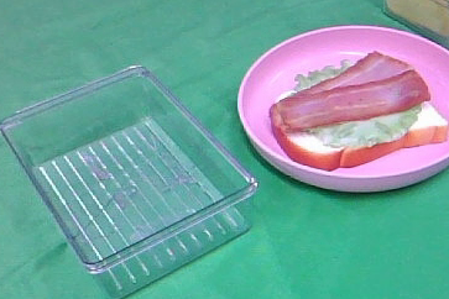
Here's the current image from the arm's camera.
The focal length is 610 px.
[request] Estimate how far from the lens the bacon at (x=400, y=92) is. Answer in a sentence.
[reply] The depth is 522 mm.
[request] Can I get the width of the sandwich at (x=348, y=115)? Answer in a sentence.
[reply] I'd estimate 138 mm.
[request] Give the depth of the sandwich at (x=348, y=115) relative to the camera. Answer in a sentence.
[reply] The depth is 511 mm.
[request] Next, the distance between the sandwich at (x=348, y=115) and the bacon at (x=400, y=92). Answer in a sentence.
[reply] It's about 51 mm.
